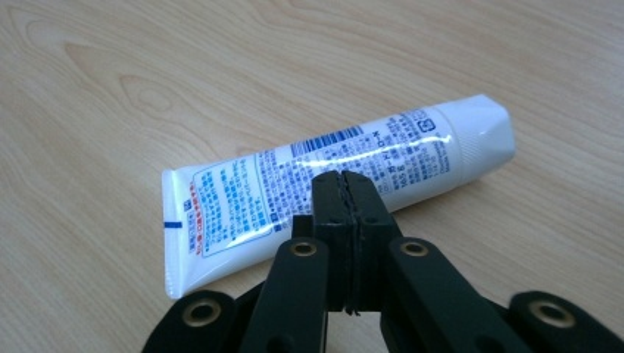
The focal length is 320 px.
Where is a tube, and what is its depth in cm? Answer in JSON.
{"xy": [427, 149], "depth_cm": 12.8}
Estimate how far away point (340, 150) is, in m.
0.133
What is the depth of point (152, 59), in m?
0.207
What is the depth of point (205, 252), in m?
0.131
